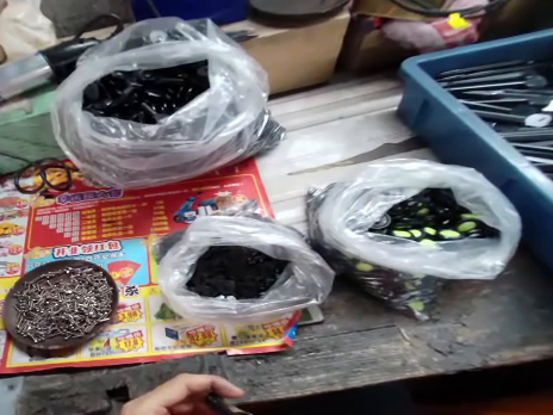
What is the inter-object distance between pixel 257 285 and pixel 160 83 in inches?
10.59

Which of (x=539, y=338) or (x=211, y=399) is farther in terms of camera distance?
(x=539, y=338)

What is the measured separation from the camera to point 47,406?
0.809 ft

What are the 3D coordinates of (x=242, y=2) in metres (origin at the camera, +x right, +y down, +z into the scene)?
(-0.047, -0.312, 0.493)

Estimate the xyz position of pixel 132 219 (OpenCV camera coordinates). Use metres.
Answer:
(-0.164, 0.015, 0.411)

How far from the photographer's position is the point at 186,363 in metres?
0.289

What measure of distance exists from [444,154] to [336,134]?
11.9 centimetres

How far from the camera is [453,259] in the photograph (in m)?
0.347

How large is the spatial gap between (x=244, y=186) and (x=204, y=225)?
130mm

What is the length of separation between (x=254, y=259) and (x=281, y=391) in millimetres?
150

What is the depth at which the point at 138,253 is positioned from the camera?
38.0cm

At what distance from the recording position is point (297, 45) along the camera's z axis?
51.6 cm

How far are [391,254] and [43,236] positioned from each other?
0.360 m

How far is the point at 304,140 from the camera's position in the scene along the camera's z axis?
1.685 ft

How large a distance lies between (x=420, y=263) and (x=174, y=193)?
0.881 ft

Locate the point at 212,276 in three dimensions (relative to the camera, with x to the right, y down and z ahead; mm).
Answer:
(-59, 85, 343)

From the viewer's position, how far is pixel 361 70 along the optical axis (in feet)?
1.966

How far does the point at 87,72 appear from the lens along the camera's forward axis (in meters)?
0.360

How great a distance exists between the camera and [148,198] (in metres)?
0.431
